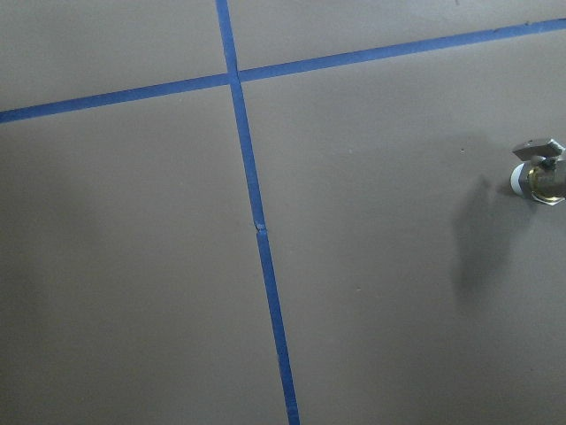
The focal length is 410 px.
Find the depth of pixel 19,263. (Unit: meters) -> 0.364
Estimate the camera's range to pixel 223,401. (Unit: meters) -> 0.371
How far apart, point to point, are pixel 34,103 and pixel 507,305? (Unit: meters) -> 0.459
